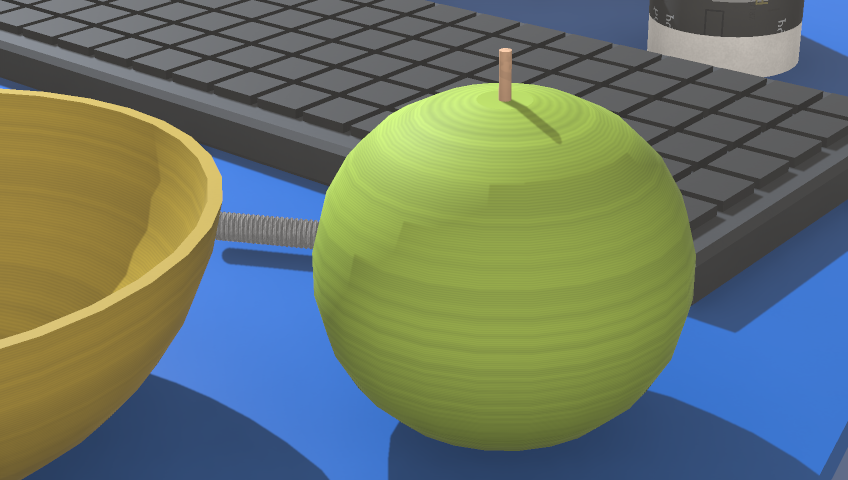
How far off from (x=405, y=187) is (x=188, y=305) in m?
0.050

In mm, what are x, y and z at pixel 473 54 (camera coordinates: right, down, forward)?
(16, -61, 518)

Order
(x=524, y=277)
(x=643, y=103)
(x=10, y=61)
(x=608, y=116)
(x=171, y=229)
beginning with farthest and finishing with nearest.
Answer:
(x=10, y=61), (x=643, y=103), (x=171, y=229), (x=608, y=116), (x=524, y=277)

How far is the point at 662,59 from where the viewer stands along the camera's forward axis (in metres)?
0.508

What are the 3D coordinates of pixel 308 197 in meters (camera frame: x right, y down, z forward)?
(-0.033, -0.012, 0.452)

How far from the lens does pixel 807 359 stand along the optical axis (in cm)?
36.4

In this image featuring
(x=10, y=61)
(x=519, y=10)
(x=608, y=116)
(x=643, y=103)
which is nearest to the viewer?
(x=608, y=116)

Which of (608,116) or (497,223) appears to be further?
(608,116)

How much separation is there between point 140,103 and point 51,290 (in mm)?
142

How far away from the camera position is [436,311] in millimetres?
293

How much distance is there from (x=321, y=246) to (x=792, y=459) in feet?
0.348

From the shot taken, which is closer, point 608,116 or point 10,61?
point 608,116

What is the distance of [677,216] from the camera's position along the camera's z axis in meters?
0.310

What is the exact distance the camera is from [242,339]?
14.79 inches

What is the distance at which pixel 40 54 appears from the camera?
0.529 metres

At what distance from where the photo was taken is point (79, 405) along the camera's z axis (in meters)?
0.286

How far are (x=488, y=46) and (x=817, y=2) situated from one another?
0.558 ft

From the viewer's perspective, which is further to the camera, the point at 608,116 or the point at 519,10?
the point at 519,10

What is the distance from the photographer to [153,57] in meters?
0.514

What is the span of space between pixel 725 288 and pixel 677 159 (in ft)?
0.162

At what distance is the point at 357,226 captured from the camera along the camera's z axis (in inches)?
11.94

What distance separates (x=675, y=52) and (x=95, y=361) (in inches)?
12.38

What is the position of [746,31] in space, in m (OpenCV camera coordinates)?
(0.108, -0.070, 0.534)
